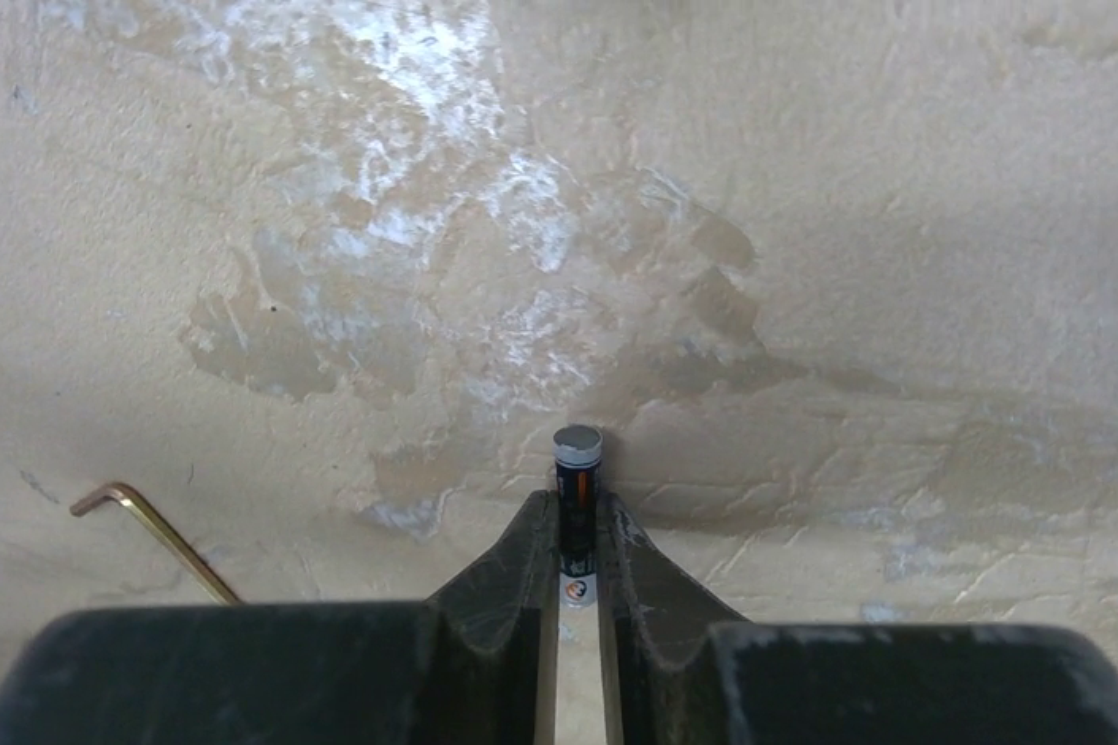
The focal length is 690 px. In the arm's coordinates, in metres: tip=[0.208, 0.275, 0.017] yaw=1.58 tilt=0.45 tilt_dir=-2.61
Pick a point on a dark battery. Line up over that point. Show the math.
Dark battery: at (579, 436)
Spot straight below the gripper: (586, 498)
Gap right in the image ≈ -0.001 m
Gap up in the image ≈ 0.019 m
Image right, in the arm's axes = (cos(yaw), sin(yaw)) = (cos(1.58), sin(1.58)) = (-0.009, 1.000)
Image up, in the arm's axes = (-sin(yaw), cos(yaw)) = (-1.000, -0.009)
Move = gap right × image right + gap up × image up = -0.001 × (-0.009, 1.000) + 0.019 × (-1.000, -0.009) = (-0.019, -0.001) m
Target = tip + move = (0.208, 0.275) + (-0.019, -0.001) = (0.189, 0.274) m
Distance to move = √((-0.019)² + (-0.001)²) = 0.019 m
Lined up before moving (within 0.02 m)? 0.019 < 0.02, so yes
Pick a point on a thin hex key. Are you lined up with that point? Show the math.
Thin hex key: at (116, 492)
Spot straight below the gripper: (586, 498)
Gap right in the image ≈ -0.127 m
Gap up in the image ≈ -0.015 m
Image right, in the arm's axes = (cos(yaw), sin(yaw)) = (cos(1.58), sin(1.58)) = (-0.009, 1.000)
Image up, in the arm's axes = (-sin(yaw), cos(yaw)) = (-1.000, -0.009)
Move = gap right × image right + gap up × image up = -0.127 × (-0.009, 1.000) + (-0.015) × (-1.000, -0.009) = (0.016, -0.127) m
Target = tip + move = (0.208, 0.275) + (0.016, -0.127) = (0.224, 0.148) m
Distance to move = √(0.016² + (-0.127)²) = 0.128 m
Lined up (within 0.02 m)? 0.128 ≥ 0.02, so no
